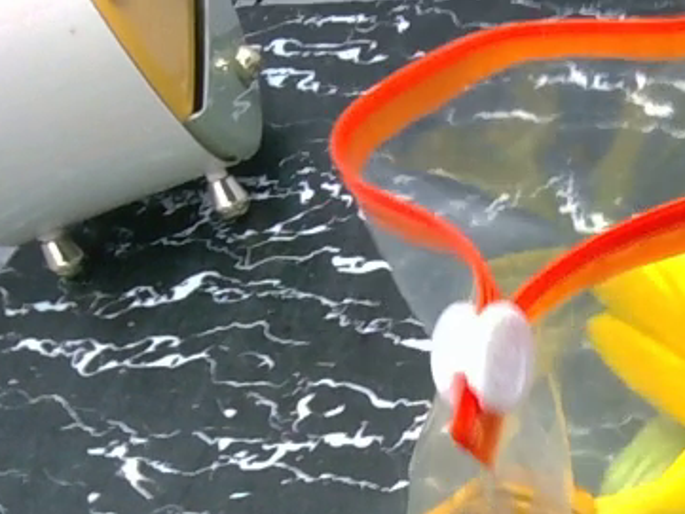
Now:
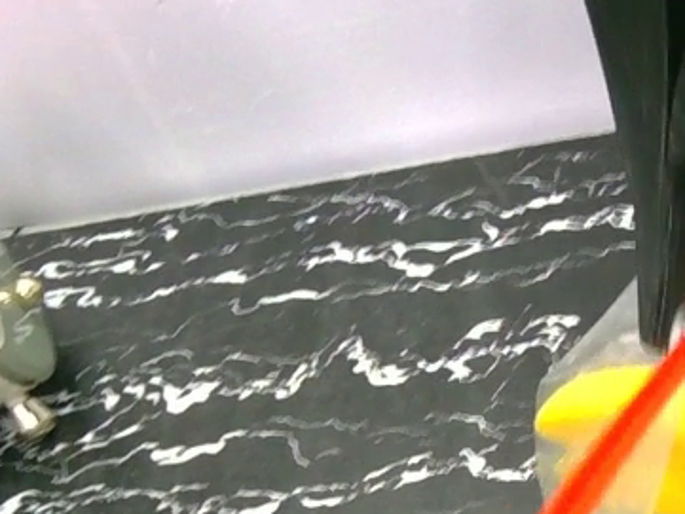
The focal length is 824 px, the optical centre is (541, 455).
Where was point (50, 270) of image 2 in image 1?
[278, 46]
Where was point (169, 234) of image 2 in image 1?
[402, 25]
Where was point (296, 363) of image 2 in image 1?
[499, 190]
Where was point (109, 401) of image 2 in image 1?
[304, 194]
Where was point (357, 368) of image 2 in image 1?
[564, 208]
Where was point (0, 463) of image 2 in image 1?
[193, 238]
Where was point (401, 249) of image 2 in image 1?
[642, 81]
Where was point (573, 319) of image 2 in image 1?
out of view
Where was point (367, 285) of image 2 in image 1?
[595, 116]
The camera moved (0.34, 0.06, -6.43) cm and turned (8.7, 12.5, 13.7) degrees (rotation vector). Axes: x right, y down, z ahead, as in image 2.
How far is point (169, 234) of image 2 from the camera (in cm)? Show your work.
Same point in image 1: (402, 25)
Lens distortion: small
Without the rotation = (402, 25) rotated by (-8.7, -12.5, -13.7) degrees = (136, 214)
Parallax in x = 136 - 169 = -33 px
Pixels from centre = 136 - 541 = -405 px
Depth = (focal length × move right - pixels from centre × move ahead) / parallax = (824 × 0.34 - (-405) × (-6.43)) / (-33) = (280.16 - 2604.15) / (-33) = -2323.99 / (-33) = 70.4 cm
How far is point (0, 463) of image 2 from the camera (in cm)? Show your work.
Same point in image 1: (193, 238)
Lens distortion: too large to triangulate
Depth by eye ≈ 57.8 cm
